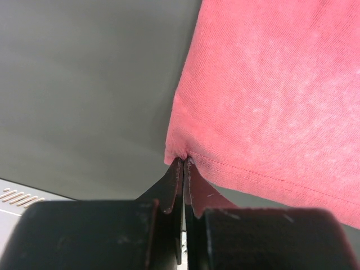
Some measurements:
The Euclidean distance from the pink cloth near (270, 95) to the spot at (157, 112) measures 6.2 cm.
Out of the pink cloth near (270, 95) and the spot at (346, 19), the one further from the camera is the pink cloth near (270, 95).
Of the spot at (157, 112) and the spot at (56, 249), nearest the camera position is the spot at (56, 249).
